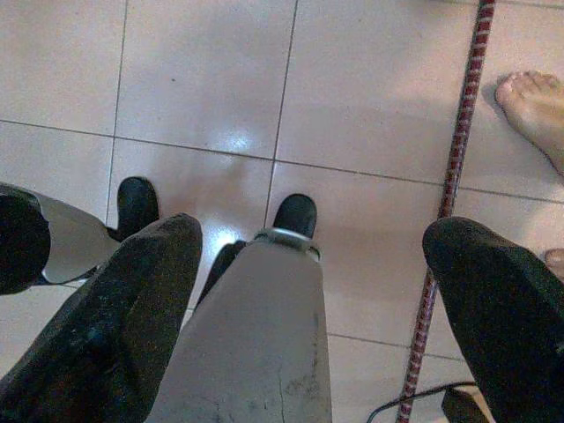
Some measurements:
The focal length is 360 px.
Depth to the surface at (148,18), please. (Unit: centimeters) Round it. roughly 61 cm
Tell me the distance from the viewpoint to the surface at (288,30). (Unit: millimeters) roughly 593 mm
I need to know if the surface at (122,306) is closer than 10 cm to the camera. yes
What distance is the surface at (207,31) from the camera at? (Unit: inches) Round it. roughly 24 in
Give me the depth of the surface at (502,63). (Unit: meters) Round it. roughly 0.57 m
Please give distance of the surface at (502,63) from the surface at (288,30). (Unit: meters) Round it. roughly 0.36 m
